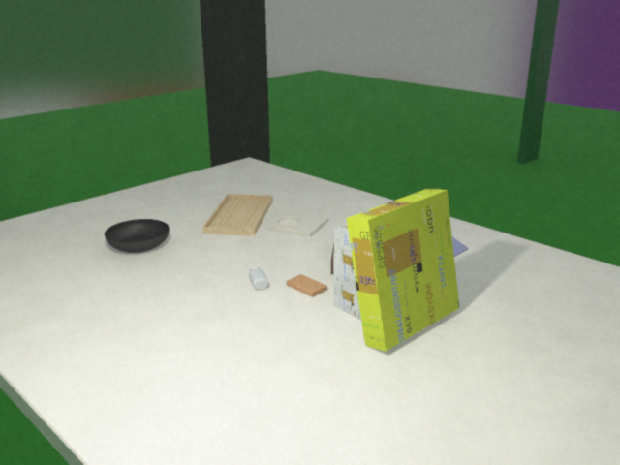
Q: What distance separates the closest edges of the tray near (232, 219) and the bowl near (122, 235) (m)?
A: approximately 0.065m
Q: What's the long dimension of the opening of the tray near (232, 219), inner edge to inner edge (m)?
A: approximately 0.177m
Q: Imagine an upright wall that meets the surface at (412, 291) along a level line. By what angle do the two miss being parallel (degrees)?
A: approximately 13 degrees
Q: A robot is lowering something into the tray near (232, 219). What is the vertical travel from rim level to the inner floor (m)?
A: approximately 0.011m
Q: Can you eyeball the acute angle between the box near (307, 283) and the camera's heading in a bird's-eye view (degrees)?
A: approximately 45 degrees
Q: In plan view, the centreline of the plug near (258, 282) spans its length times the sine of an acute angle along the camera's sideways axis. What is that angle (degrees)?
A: approximately 16 degrees
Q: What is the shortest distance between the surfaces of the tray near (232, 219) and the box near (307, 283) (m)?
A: approximately 0.191m
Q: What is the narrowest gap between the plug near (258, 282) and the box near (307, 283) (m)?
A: approximately 0.027m
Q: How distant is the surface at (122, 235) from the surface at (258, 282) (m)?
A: approximately 0.317m
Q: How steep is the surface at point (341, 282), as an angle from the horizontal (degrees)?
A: approximately 90 degrees
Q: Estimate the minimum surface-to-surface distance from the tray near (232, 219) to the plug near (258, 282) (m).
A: approximately 0.157m
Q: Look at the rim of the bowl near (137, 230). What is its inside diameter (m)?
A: approximately 0.106m
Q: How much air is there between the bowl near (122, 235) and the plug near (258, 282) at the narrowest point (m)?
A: approximately 0.179m
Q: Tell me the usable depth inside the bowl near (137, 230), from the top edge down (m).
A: approximately 0.025m
